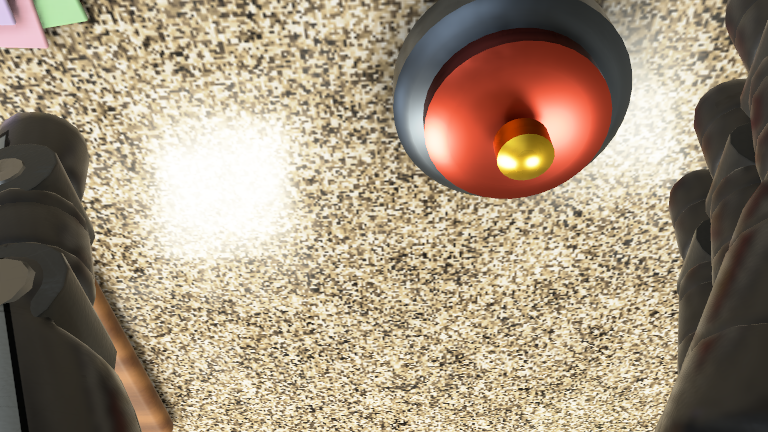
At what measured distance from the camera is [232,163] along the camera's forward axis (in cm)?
36.4

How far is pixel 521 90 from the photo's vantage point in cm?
28.1

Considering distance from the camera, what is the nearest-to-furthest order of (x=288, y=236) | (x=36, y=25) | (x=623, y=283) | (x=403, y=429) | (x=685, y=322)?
(x=685, y=322), (x=36, y=25), (x=288, y=236), (x=623, y=283), (x=403, y=429)

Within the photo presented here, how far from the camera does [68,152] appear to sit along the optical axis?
12.7 cm

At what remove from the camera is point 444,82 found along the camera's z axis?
282 mm

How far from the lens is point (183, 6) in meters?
0.302

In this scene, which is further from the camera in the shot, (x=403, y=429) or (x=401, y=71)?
(x=403, y=429)

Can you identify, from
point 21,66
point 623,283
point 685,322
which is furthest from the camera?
point 623,283

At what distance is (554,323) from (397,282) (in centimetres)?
12.7

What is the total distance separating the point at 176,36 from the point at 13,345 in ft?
0.861

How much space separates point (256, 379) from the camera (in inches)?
20.09

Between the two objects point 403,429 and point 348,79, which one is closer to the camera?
point 348,79

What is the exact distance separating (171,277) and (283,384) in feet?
0.477

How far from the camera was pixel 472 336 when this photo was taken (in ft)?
1.549

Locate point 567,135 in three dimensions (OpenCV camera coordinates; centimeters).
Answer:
(8.9, -3.9, 29.7)

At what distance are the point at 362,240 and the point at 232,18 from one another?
0.537 feet

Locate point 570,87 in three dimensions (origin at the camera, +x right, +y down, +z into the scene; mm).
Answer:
(85, -58, 280)

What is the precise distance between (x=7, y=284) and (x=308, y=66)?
0.824ft

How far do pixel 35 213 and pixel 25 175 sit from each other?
0.012 m

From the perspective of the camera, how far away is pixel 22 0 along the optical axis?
29.1 centimetres

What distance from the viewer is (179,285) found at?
0.435 m

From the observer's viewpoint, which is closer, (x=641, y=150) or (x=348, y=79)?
(x=348, y=79)

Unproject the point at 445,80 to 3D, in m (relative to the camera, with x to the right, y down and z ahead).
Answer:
(0.028, -0.062, 0.282)
